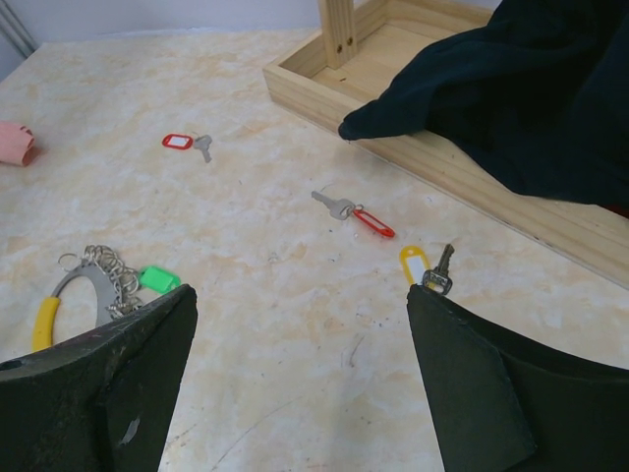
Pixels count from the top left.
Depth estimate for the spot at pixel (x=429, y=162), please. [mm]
It's about 370 millimeters away.
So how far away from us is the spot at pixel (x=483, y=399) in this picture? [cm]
That's 8.7 centimeters.
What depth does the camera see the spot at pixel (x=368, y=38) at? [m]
Estimated at 0.555 meters.
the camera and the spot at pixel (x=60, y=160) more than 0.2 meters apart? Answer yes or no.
yes
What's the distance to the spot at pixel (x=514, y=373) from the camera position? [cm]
I'd say 7.4 centimeters.
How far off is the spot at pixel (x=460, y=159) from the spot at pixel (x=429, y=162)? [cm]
Around 3.6 centimeters, point to point.
